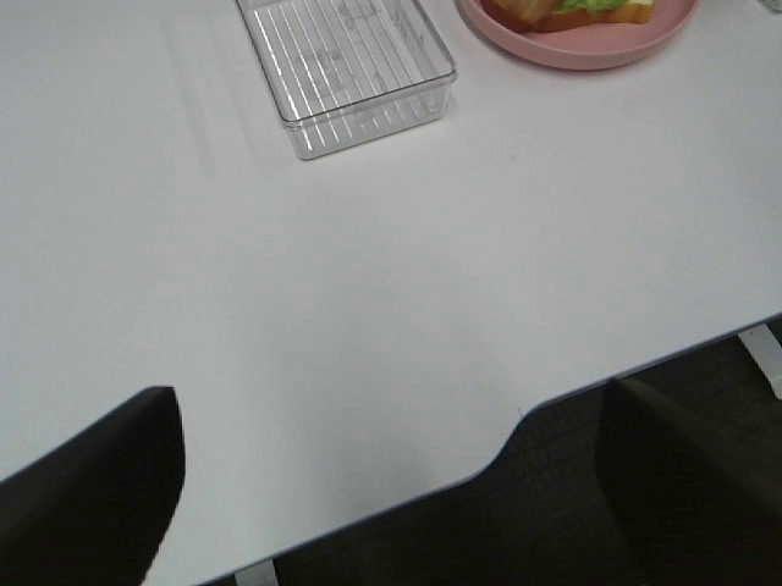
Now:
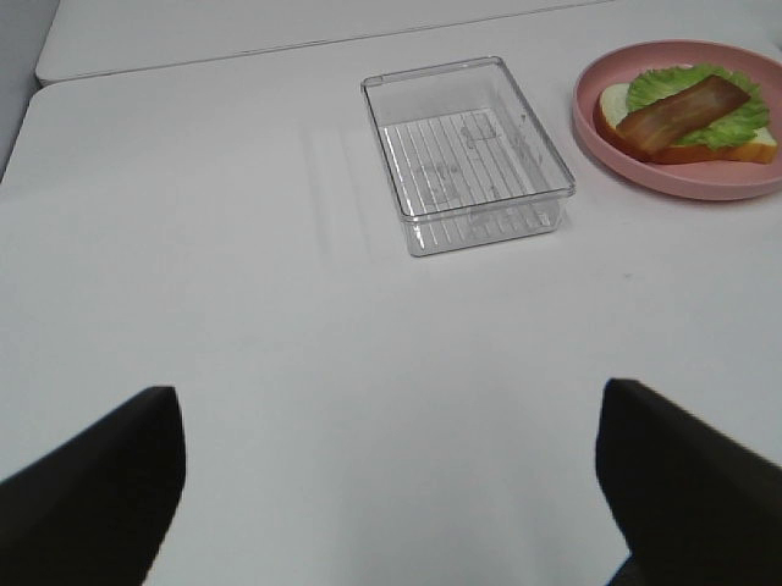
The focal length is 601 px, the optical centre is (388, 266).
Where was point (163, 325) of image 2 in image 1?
[43, 265]
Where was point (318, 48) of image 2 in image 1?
out of view
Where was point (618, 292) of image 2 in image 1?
[506, 175]
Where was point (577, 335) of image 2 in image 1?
[468, 224]
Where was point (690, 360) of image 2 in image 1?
[572, 236]
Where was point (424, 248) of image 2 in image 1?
[312, 150]
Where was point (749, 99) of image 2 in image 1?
out of view
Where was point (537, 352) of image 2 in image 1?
[432, 246]
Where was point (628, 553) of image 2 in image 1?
[520, 419]
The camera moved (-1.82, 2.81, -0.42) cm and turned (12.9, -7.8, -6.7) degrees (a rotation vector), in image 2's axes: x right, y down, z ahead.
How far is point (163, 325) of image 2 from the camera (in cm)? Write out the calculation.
In image 1: (43, 265)
Lens distortion: small
Without the rotation = (43, 265) rotated by (-12.9, 7.8, 6.7) degrees = (134, 364)
Shift in y = 364 − 325 = 39 px
Pixels from centre = 364 − 266 = 98 px
Depth = (focal length × move down − pixels from centre × move ahead) / shift = (601 × 2.81 − 98 × (-0.42)) / 39 = (1688.81 − (-41.16)) / 39 = 1729.97 / 39 = 44.4 cm
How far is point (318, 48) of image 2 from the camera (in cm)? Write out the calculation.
In image 1: out of view, so can't triangulate
Estimated depth ≈ 68.2 cm
